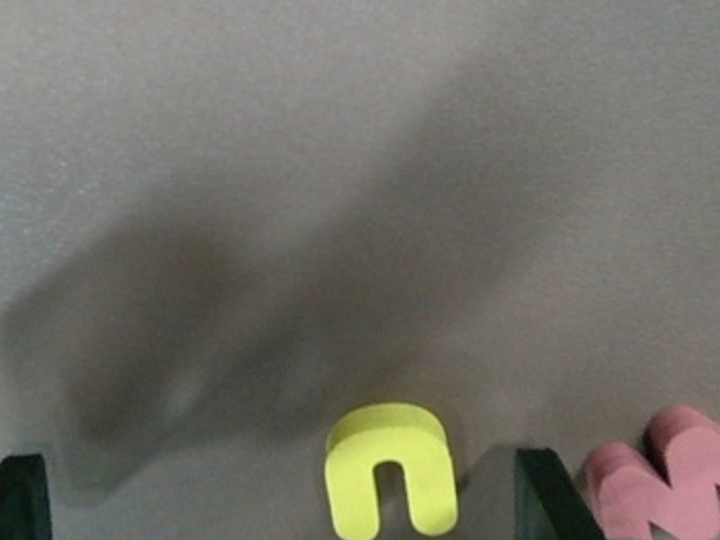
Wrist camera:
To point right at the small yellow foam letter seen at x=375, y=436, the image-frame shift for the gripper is up.
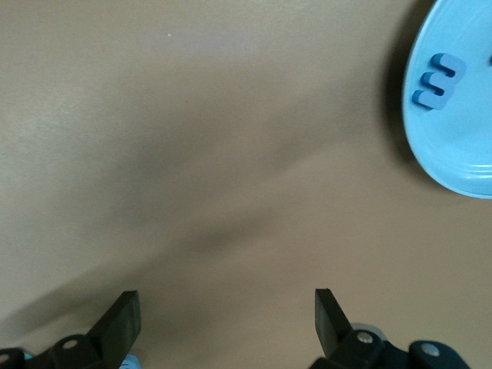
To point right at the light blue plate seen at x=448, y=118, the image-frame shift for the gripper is up.
